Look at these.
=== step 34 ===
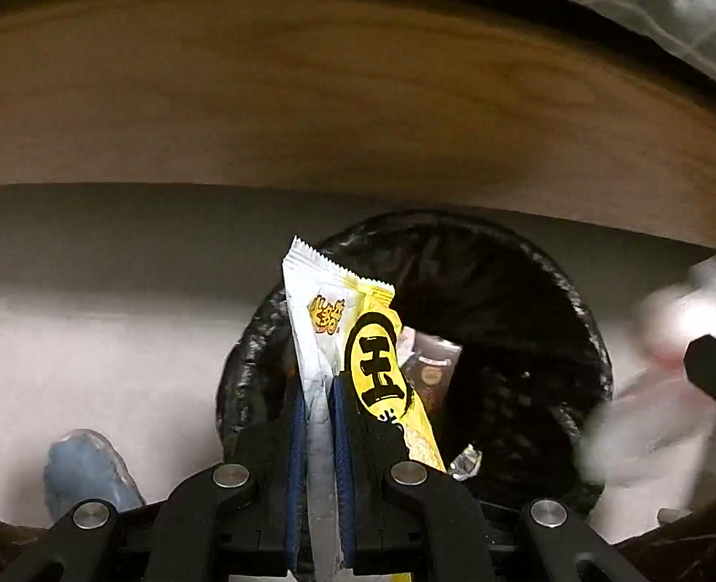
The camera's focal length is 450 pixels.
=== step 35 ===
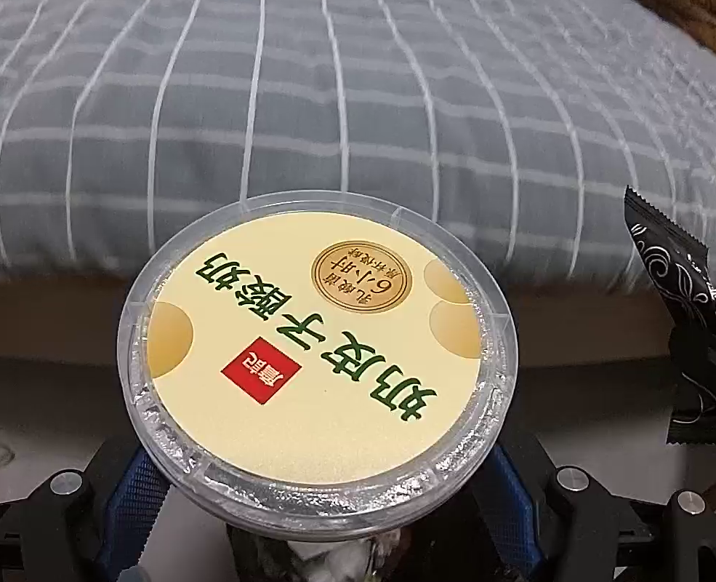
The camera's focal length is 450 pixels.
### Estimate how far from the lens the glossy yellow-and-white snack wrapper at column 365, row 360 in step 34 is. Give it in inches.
5.8 inches.

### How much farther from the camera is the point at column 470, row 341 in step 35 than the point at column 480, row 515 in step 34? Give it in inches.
1.2 inches.

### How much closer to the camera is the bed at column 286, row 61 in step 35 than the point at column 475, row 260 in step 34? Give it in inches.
3.8 inches.

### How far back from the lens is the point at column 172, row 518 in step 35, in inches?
21.5 inches.

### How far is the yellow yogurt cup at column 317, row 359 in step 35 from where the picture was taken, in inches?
3.5 inches.

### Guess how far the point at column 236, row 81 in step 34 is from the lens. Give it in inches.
6.8 inches.

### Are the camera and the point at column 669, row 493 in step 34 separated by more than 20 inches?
Yep.

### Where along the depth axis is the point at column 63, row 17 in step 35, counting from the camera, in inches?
9.3 inches.

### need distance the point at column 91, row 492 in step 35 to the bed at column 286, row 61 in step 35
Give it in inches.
9.5 inches.

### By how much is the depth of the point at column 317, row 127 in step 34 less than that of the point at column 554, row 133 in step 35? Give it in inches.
1.3 inches.

